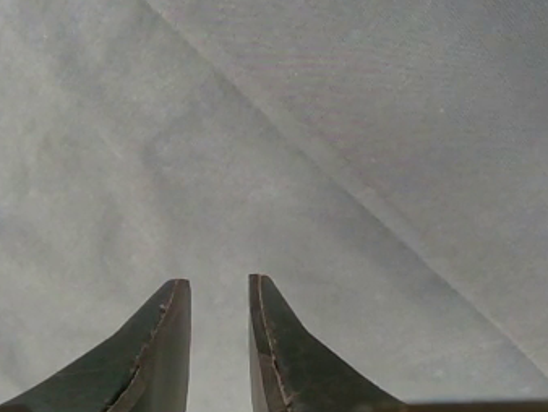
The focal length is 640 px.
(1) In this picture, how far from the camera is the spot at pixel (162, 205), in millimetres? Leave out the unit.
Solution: 195
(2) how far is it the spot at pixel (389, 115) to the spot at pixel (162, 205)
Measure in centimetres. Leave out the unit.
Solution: 7.4
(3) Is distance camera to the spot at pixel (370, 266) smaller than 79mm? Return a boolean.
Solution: False
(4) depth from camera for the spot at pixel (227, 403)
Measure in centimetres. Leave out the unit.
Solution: 23.5
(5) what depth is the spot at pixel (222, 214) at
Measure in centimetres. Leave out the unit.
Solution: 19.2
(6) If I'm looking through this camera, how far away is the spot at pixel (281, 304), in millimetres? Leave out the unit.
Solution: 123
